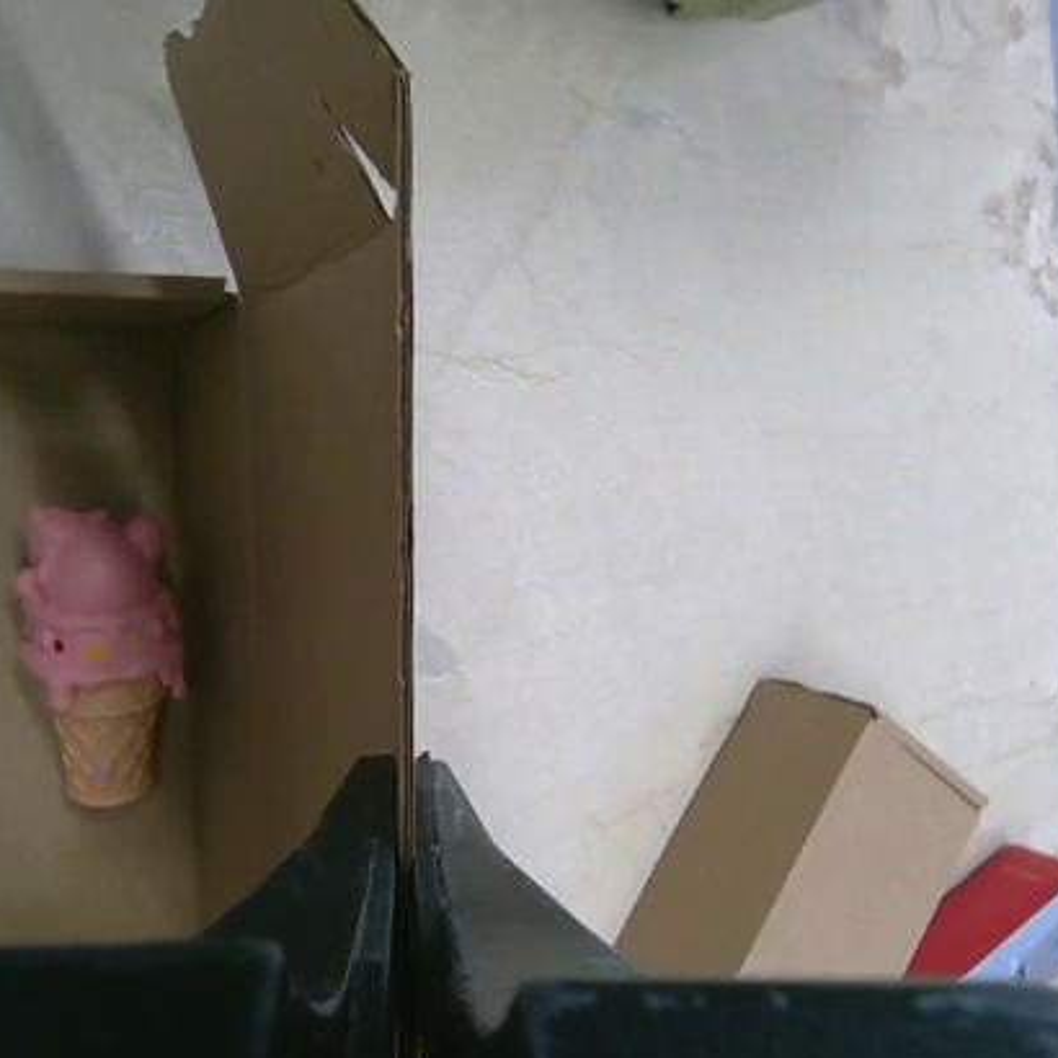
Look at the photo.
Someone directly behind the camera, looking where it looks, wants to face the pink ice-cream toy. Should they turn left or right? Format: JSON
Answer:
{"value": "left"}
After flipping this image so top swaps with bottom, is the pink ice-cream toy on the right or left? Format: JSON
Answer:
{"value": "left"}
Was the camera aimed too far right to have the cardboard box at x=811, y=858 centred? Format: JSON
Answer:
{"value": "no"}
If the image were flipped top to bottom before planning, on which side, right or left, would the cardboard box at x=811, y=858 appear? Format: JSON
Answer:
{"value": "right"}
